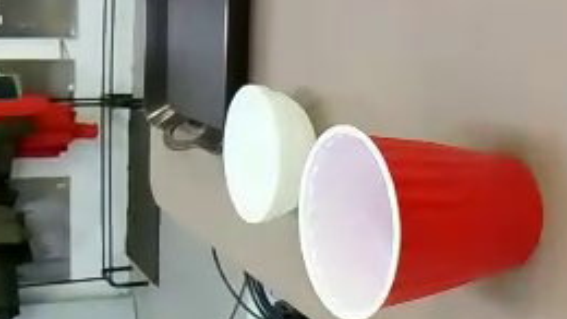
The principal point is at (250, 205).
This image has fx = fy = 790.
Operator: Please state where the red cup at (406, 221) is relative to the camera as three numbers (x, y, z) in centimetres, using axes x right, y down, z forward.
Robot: (7.0, 0.7, 35.0)
